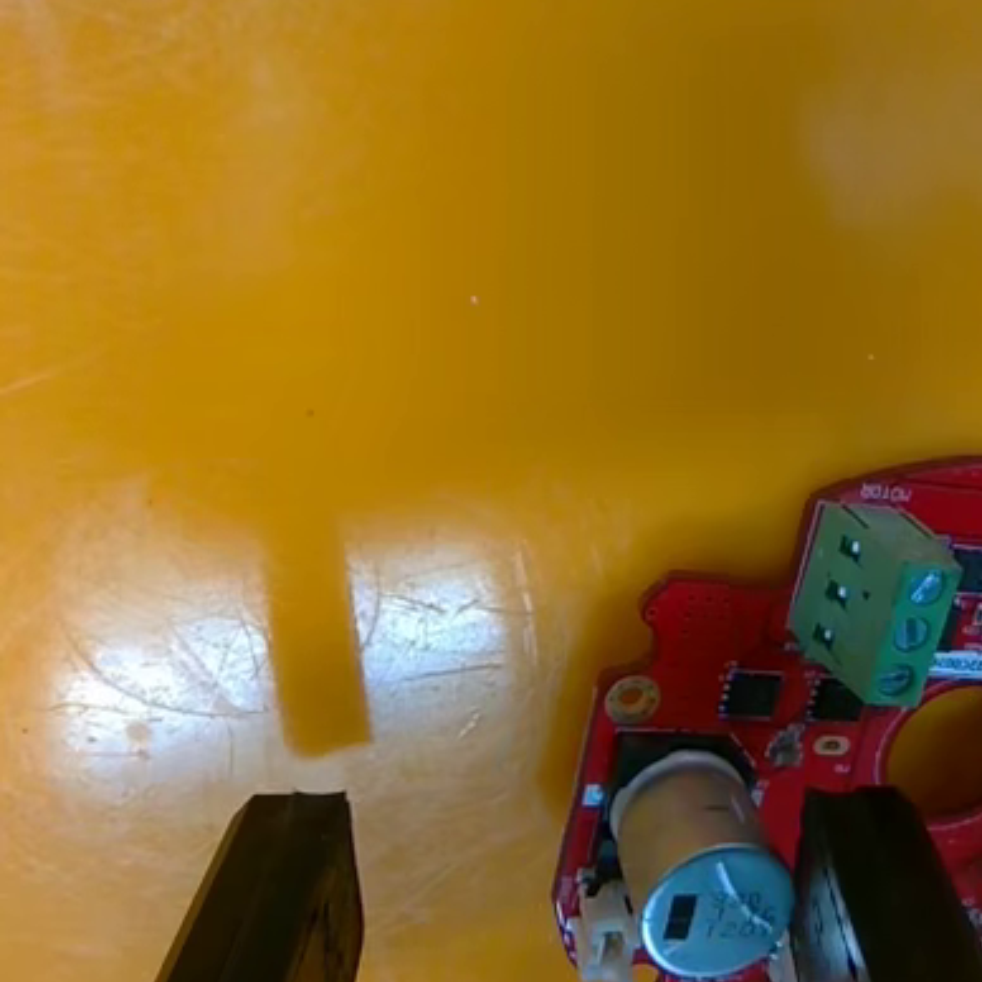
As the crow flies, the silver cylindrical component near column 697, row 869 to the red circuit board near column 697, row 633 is 24 mm.
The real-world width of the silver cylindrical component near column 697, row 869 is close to 15 mm.
